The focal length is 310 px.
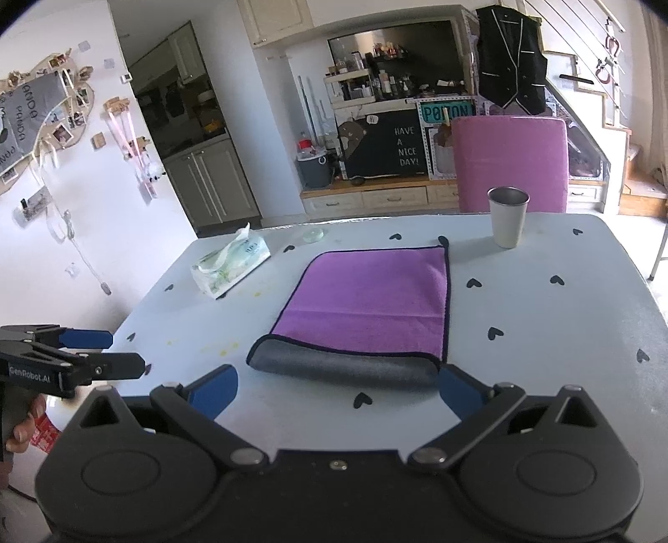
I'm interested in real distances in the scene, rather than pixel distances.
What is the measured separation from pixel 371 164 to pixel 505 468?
2367 millimetres

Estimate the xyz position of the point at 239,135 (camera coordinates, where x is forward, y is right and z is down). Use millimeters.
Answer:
(2186, -812, -1235)

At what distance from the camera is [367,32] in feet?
5.786

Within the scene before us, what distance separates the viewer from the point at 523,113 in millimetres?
1479

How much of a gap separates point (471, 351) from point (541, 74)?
1.940 meters

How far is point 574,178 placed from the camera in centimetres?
169.7

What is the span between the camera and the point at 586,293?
41.1 centimetres

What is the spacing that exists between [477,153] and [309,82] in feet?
5.103

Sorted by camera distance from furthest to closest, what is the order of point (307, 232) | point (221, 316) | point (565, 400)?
point (307, 232)
point (221, 316)
point (565, 400)

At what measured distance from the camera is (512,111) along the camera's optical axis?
4.933 ft

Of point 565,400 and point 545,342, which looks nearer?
point 565,400

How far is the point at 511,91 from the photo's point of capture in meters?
1.406

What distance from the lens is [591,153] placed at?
1503 millimetres

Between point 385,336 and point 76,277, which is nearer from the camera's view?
point 385,336

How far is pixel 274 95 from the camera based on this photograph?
200.6 centimetres

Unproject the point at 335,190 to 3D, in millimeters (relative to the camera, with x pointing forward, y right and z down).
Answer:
(2341, -36, -768)

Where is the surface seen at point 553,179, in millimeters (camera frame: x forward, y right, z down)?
(1541, 1351, -697)

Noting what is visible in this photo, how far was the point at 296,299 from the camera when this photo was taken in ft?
1.933

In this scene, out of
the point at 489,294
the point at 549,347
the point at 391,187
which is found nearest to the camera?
the point at 549,347

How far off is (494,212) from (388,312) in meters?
0.280

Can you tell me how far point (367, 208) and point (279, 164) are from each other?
0.782 metres

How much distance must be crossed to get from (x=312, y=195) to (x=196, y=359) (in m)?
2.082
